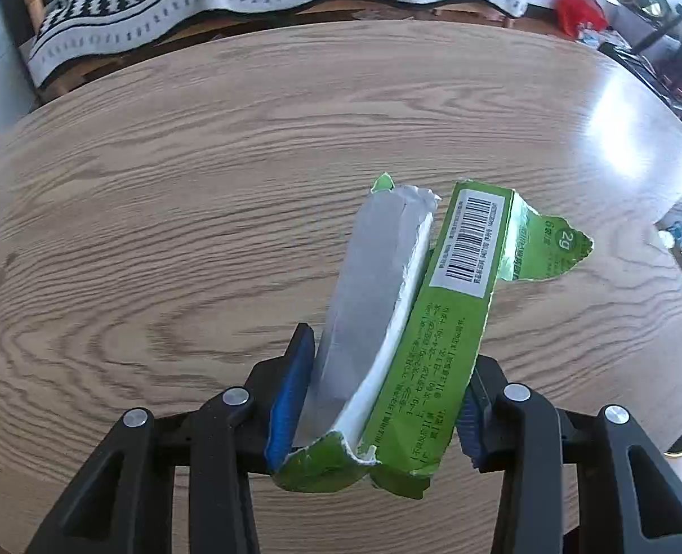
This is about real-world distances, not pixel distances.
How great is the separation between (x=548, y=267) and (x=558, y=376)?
0.104 metres

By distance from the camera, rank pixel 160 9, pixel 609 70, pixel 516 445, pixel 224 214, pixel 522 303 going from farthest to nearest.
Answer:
1. pixel 160 9
2. pixel 609 70
3. pixel 224 214
4. pixel 522 303
5. pixel 516 445

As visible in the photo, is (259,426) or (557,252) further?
(557,252)

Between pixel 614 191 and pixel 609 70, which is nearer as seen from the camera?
pixel 614 191

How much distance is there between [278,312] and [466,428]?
0.128m

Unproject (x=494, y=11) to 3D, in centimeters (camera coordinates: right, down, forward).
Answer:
(49.8, -88.2, 81.7)

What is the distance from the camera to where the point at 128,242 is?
208mm

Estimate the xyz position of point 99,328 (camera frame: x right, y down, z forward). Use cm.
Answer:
(-15.4, 3.6, 18.0)

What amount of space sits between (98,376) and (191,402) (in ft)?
0.224

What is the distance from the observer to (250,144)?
24.6 cm

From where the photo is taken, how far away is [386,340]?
0.093m

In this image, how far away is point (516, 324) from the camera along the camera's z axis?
180 millimetres

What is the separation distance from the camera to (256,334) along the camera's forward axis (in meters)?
0.181

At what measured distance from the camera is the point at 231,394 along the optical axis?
0.266 ft

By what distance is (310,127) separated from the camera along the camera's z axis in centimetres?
25.4

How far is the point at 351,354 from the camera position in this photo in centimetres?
9.4

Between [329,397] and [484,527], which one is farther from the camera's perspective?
[484,527]

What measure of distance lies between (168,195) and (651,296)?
14.51 inches

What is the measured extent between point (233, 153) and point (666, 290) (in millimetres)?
360

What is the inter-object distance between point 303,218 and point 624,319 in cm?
22.8

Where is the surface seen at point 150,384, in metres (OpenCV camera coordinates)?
(-0.107, 0.062, 0.166)

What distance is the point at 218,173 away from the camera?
23.3 cm

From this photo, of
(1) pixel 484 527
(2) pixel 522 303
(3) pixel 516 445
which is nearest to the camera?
(3) pixel 516 445
